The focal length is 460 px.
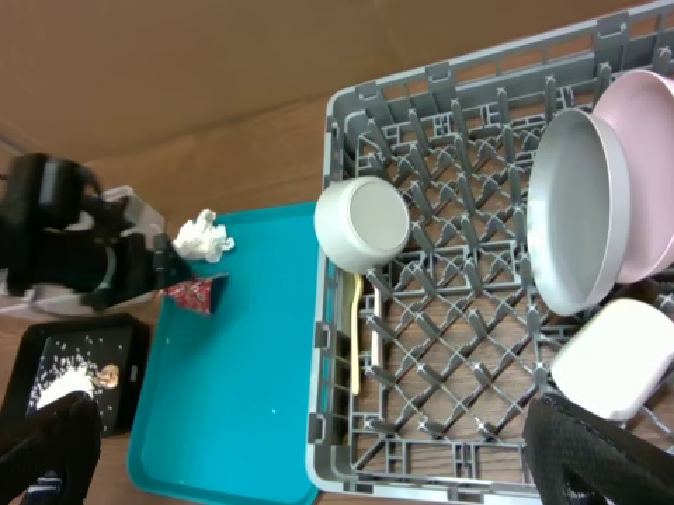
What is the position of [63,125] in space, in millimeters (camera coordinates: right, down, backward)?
(-562, -262, -901)

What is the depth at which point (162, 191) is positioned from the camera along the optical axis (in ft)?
2.800

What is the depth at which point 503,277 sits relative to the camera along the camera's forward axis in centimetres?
53.5

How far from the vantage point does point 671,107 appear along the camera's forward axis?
0.360m

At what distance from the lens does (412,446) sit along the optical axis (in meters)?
0.498

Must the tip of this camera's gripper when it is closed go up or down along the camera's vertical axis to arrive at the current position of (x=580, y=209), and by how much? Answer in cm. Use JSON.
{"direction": "up", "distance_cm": 7.4}

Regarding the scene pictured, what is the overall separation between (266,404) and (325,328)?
0.162 metres

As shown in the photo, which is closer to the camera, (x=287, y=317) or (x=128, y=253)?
(x=128, y=253)

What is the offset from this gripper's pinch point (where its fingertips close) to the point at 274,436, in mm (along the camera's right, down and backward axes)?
(-73, 197, -473)

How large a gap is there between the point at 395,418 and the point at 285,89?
560 millimetres

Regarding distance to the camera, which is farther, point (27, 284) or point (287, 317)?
point (287, 317)

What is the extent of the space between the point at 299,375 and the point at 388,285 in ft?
0.543

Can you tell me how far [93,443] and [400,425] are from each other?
1.506 feet

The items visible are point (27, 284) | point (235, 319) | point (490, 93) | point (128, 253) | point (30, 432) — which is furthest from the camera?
point (235, 319)

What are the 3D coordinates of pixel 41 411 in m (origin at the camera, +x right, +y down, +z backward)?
(-0.052, 0.028, -0.077)

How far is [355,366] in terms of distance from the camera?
0.531 meters

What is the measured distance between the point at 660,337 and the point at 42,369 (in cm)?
89.2

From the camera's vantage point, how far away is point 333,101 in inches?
24.49

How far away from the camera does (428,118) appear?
652 millimetres

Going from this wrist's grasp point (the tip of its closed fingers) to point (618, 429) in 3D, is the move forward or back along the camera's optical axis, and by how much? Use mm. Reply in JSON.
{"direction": "back", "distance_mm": 19}

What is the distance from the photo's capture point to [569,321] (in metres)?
0.486

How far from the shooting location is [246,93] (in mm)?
791

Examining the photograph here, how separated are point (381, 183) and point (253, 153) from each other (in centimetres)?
33.7

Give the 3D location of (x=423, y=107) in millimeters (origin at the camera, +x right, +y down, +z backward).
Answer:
(120, -203, -641)

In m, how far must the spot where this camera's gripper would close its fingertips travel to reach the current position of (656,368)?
0.382

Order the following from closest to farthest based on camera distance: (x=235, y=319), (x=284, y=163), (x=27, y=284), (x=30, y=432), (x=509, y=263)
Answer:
(x=30, y=432), (x=27, y=284), (x=509, y=263), (x=235, y=319), (x=284, y=163)

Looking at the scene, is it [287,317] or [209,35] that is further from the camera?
[209,35]
